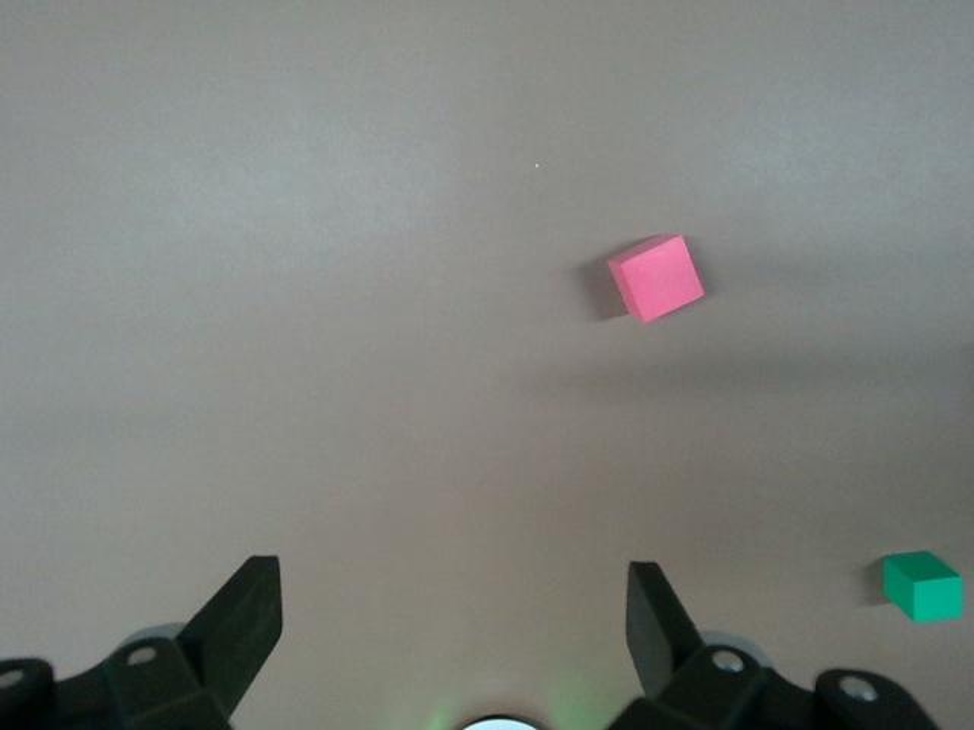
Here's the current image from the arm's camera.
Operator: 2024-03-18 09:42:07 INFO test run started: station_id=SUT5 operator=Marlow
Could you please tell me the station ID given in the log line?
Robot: SUT5
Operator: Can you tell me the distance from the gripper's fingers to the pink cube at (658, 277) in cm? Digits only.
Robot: 42.0
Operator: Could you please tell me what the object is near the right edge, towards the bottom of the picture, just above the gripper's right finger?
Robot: A green block
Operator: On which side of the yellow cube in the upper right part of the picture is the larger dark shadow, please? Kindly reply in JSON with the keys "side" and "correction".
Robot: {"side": "left", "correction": "The cube there is pink, not yellow."}
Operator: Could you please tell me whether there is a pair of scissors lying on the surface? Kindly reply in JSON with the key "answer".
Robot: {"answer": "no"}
